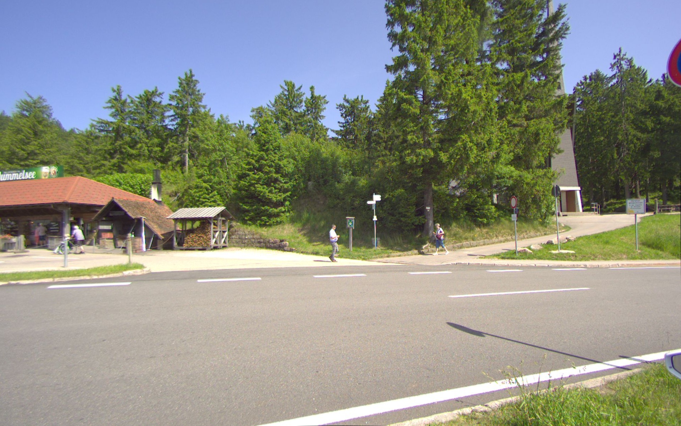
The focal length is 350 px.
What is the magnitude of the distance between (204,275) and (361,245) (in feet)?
41.8

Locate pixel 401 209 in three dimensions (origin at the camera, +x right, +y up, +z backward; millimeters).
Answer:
(3539, 373, -21177)

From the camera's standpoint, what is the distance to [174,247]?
24.3m

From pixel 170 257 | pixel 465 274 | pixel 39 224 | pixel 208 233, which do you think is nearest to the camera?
pixel 465 274

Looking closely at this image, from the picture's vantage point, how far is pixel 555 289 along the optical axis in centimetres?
771

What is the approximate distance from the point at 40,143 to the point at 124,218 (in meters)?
44.4

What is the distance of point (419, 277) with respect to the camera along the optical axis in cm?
935

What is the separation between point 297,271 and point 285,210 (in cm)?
1720

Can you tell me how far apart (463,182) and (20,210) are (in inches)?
1302

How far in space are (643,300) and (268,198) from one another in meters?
22.9

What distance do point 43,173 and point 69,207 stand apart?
8.96m

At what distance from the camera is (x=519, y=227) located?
79.9 feet

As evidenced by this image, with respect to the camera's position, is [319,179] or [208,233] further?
[319,179]

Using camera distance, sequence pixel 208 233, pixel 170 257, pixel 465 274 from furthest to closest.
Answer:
1. pixel 208 233
2. pixel 170 257
3. pixel 465 274

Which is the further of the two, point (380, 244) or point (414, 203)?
point (414, 203)

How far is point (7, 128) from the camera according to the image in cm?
5263

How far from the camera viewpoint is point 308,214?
25411 mm

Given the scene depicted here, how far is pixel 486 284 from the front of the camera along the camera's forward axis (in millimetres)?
8251

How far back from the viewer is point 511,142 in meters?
24.4

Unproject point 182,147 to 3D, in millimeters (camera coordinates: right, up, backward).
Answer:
(-27665, 11254, -60315)

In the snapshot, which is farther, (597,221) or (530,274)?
(597,221)

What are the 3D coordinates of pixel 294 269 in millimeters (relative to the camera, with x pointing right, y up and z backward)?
(-1468, -1567, -10559)

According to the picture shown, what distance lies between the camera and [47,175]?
31.0 meters
